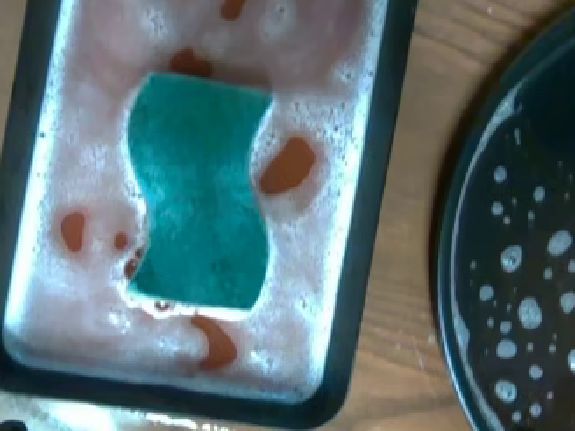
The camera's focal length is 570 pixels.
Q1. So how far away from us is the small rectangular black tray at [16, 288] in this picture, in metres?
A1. about 0.286 metres

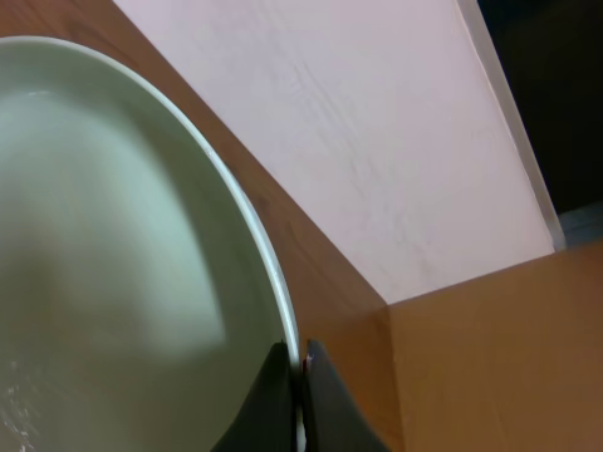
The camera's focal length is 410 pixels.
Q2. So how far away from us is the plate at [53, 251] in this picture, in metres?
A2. about 0.124 metres

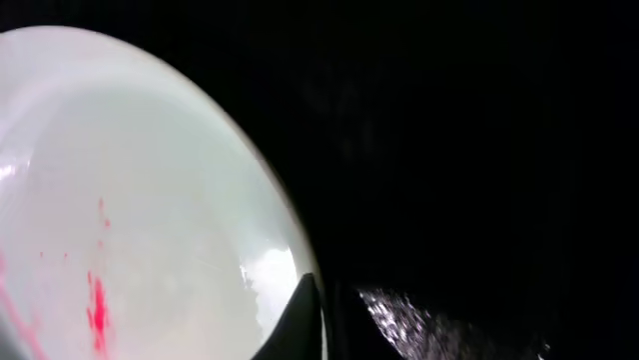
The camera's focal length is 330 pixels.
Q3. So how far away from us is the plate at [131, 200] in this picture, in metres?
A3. about 0.115 metres

